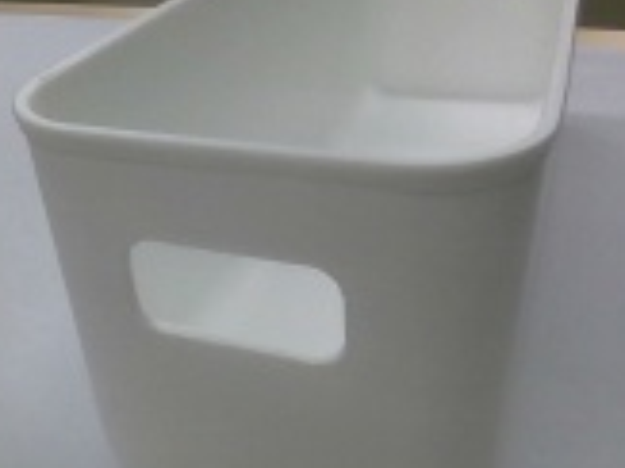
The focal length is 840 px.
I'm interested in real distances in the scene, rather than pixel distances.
I want to know how far the spot at (x=381, y=140) is from the spot at (x=24, y=450). Answer in a sentence.

In the real scene, the spot at (x=381, y=140) and the spot at (x=24, y=450) are separated by 20.8cm, point to point.

Checking: how far is the spot at (x=504, y=36) from the spot at (x=423, y=166)? Answer in a sentence.

The vector from the spot at (x=504, y=36) to the spot at (x=423, y=166) has a length of 27.4cm.

Pick the farther one: the spot at (x=423, y=166) or the spot at (x=59, y=408). Answer in a sentence.

Comparing the spot at (x=423, y=166) with the spot at (x=59, y=408), the object at greater depth is the spot at (x=59, y=408).

Quick check: how far is the spot at (x=412, y=362) from the spot at (x=59, y=408)? Answer in a sentence.

The straight-line distance between the spot at (x=412, y=362) and the spot at (x=59, y=408) is 11.5cm.

Please compare the spot at (x=412, y=362) and the spot at (x=381, y=140) and say which is nearer to the camera. Answer in a sentence.

In the comparison between the spot at (x=412, y=362) and the spot at (x=381, y=140), the closer to the camera is the spot at (x=412, y=362).

Please report the distance between the lens and the spot at (x=496, y=281). Tell me briefly.

From the lens, the spot at (x=496, y=281) is about 14.0cm away.

How far from the camera would you say the spot at (x=504, y=36) is? Tell me briefly.

The camera is separated from the spot at (x=504, y=36) by 37.9cm.

